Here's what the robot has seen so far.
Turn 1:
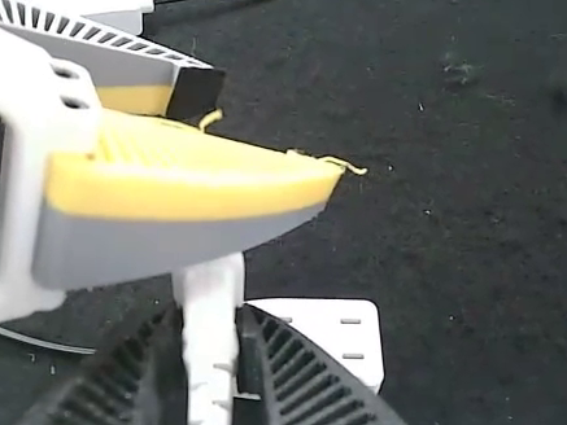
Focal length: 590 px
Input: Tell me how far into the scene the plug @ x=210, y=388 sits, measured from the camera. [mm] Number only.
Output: 114
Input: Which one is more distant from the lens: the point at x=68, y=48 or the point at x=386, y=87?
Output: point at x=386, y=87
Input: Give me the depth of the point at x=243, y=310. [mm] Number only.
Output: 128
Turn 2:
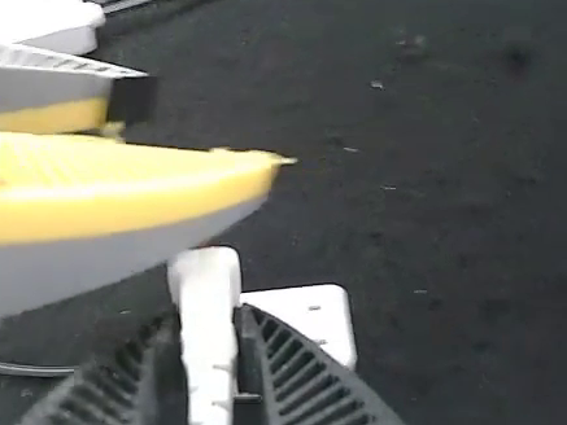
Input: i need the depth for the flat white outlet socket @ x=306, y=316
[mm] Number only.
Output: 183
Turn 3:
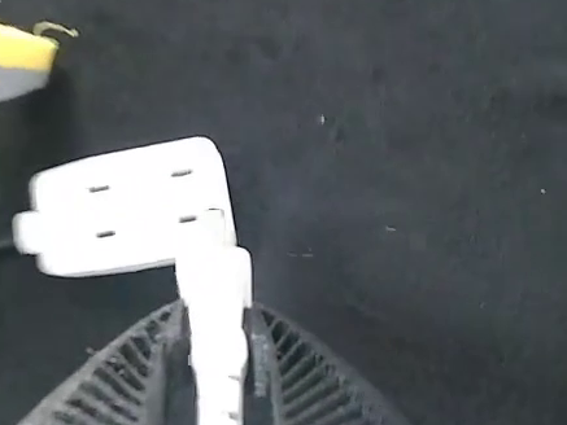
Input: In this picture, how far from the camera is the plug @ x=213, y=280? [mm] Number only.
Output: 127
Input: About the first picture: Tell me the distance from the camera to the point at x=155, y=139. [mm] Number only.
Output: 100
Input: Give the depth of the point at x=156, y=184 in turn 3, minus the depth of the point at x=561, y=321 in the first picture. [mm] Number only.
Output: -66
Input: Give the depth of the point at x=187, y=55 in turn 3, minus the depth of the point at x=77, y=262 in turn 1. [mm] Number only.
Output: 79
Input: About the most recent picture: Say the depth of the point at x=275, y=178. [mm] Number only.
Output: 167
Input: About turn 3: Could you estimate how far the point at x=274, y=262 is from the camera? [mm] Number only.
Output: 163
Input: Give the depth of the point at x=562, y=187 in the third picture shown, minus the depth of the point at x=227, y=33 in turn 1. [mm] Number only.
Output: -136
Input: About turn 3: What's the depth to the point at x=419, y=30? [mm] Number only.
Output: 174
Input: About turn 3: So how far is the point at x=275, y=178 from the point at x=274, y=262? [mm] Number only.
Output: 24
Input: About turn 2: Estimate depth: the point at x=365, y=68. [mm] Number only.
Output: 286
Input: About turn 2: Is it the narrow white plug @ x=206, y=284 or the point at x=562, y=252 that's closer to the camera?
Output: narrow white plug @ x=206, y=284
